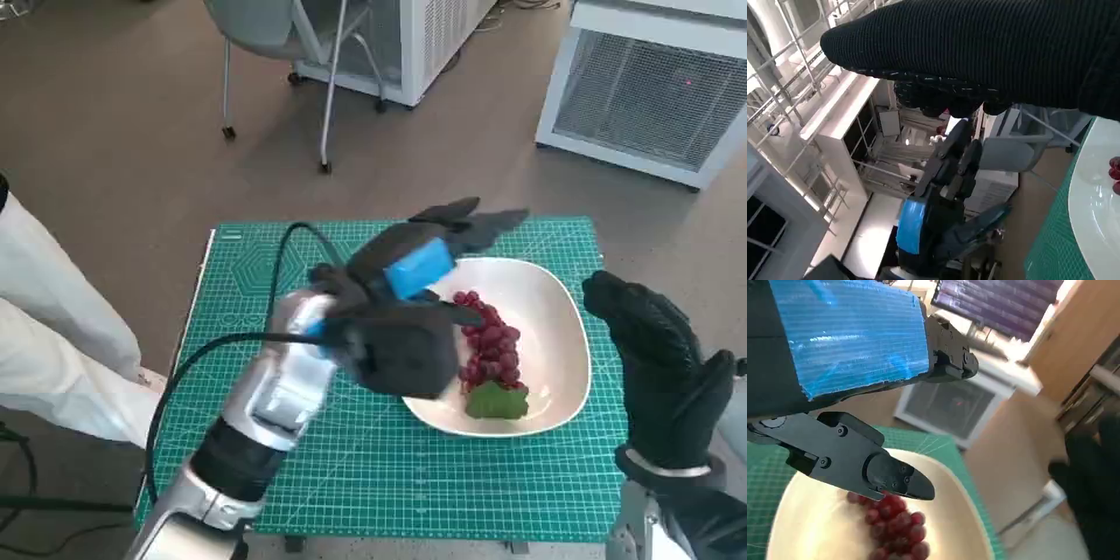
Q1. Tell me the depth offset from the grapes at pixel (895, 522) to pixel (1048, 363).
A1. 292.3 centimeters

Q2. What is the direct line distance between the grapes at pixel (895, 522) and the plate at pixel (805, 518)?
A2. 9.9 centimeters

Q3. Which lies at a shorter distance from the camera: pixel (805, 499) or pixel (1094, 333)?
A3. pixel (805, 499)

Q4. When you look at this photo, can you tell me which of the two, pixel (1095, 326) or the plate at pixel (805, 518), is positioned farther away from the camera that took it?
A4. pixel (1095, 326)

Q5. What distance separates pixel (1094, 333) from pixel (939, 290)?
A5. 244.5 centimeters

